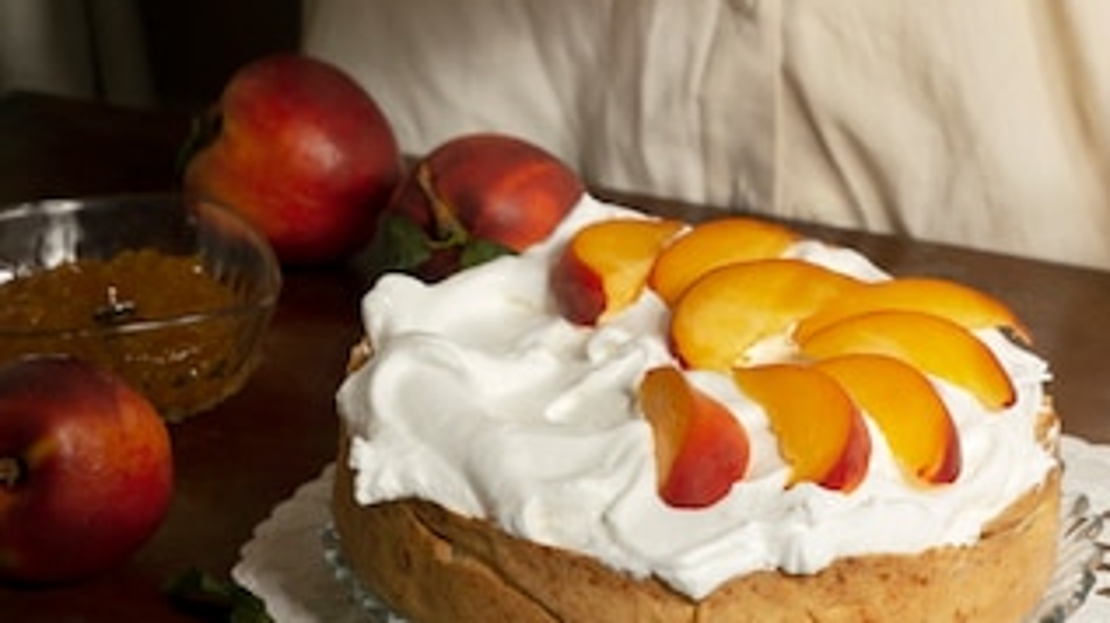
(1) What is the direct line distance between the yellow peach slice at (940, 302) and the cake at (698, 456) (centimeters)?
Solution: 14 cm
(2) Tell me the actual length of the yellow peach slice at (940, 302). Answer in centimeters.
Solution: 6 cm
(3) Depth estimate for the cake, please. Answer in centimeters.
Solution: 145 cm
